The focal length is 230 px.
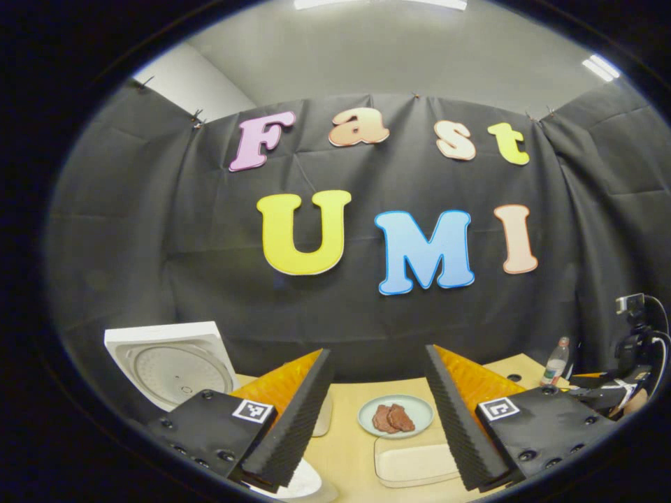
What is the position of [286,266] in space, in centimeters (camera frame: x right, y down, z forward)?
(-18.7, 6.4, 84.0)

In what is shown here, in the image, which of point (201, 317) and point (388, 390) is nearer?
point (388, 390)

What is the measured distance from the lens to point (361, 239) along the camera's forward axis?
0.81 meters

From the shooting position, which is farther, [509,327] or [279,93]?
[279,93]

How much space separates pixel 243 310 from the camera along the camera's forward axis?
83.3 cm

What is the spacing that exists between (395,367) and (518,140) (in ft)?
4.50

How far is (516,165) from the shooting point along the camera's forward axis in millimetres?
719

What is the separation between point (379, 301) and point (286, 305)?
35.5 cm

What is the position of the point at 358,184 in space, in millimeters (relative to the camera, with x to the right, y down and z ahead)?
(82, -298, 830)

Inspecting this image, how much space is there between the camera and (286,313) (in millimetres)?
820

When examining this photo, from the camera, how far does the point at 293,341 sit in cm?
80.7

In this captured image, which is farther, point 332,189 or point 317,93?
point 317,93

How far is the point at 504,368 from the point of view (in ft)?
1.86

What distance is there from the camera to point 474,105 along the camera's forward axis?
29.86 inches

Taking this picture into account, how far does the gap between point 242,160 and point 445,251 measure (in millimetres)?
995

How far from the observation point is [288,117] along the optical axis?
900 millimetres

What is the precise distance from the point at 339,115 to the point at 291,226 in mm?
630

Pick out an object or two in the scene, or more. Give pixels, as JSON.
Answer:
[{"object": "raised lid", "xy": [172, 360]}]
